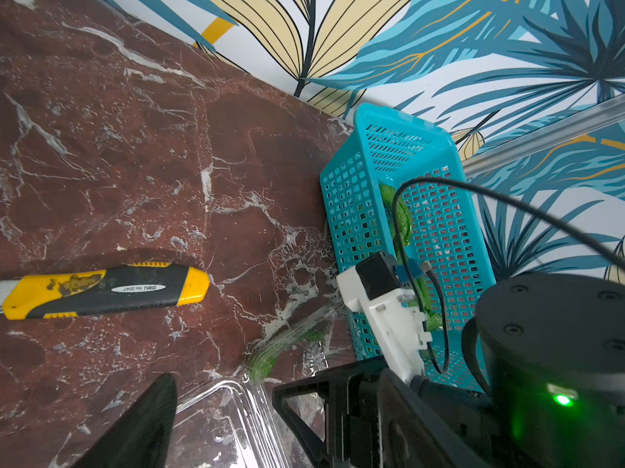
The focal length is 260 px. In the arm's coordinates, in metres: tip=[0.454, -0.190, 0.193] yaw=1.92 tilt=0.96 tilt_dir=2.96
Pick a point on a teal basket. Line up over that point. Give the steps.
Teal basket: pixel (398, 148)
Where the gripper would land: (159, 349)
Gap right in the image ≈ 0.298 m
Gap up in the image ≈ 0.261 m
Image right, in the arm's axes = (cos(yaw), sin(yaw)) = (cos(1.92), sin(1.92)) = (-0.342, 0.940)
Image up, in the arm's axes = (-sin(yaw), cos(yaw)) = (-0.940, -0.342)
Move = gap right · image right + gap up · image up = 0.298 · (-0.342, 0.940) + 0.261 · (-0.940, -0.342) = (-0.347, 0.191) m
New position = tip + move = (0.454, -0.190) + (-0.347, 0.191) = (0.107, 0.001) m
Distance to move = √((-0.347)² + 0.191²) = 0.396 m
Lined up before the move (within 0.02 m)? 0.396 ≥ 0.02, so no
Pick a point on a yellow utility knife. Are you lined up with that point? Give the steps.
Yellow utility knife: pixel (150, 285)
Where the gripper would land: (159, 349)
Gap right in the image ≈ -0.018 m
Gap up in the image ≈ 0.047 m
Image right, in the arm's axes = (cos(yaw), sin(yaw)) = (cos(1.92), sin(1.92)) = (-0.342, 0.940)
Image up, in the arm's axes = (-sin(yaw), cos(yaw)) = (-0.940, -0.342)
Move = gap right · image right + gap up · image up = -0.018 · (-0.342, 0.940) + 0.047 · (-0.940, -0.342) = (-0.038, -0.033) m
New position = tip + move = (0.454, -0.190) + (-0.038, -0.033) = (0.416, -0.223) m
Distance to move = √((-0.038)² + (-0.033)²) = 0.050 m
Lined up (within 0.02 m)? 0.050 ≥ 0.02, so no
